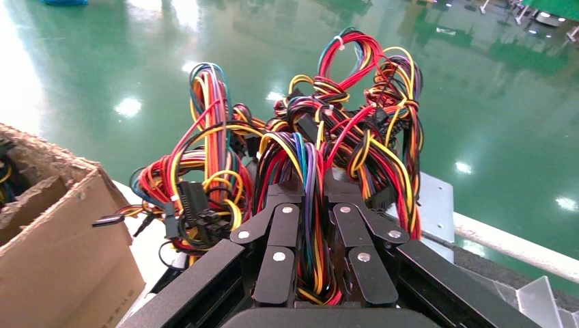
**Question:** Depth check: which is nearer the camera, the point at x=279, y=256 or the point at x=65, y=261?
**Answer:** point at x=279, y=256

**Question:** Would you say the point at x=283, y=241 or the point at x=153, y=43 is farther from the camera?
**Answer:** point at x=153, y=43

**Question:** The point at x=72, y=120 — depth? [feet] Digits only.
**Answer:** 5.2

